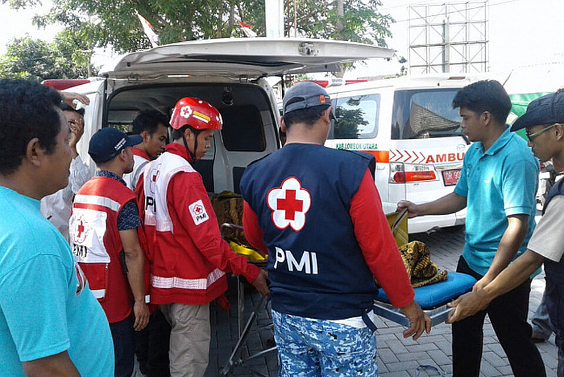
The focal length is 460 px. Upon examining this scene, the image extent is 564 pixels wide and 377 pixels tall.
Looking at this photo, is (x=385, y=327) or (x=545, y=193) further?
(x=545, y=193)

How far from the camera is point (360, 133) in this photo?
667 centimetres

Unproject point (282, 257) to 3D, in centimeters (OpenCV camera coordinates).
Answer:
(0, 30, 198)

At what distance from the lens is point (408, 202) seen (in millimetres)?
2912

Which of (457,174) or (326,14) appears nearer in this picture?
(457,174)

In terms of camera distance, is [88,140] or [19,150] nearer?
[19,150]

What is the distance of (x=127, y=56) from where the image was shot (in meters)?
2.83

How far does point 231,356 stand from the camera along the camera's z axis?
3178 millimetres

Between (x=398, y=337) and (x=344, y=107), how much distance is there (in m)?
4.13

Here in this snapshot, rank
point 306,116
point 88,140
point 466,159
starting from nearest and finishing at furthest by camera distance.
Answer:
point 306,116, point 466,159, point 88,140

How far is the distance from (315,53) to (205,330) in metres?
1.85

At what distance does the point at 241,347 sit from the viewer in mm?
3164

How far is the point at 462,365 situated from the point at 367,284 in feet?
4.43

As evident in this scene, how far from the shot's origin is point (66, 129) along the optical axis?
1.35 meters

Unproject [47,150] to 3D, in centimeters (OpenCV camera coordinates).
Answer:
(-64, -10, 127)

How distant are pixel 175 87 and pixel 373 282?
303 cm

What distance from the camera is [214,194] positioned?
4652 mm

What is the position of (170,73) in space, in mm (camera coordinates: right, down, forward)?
(-879, -909, 3641)

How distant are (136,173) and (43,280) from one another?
2.52 m

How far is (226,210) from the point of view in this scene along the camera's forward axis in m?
4.12

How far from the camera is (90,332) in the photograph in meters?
1.38

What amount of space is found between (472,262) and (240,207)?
2082mm

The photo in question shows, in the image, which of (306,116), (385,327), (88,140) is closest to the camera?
(306,116)
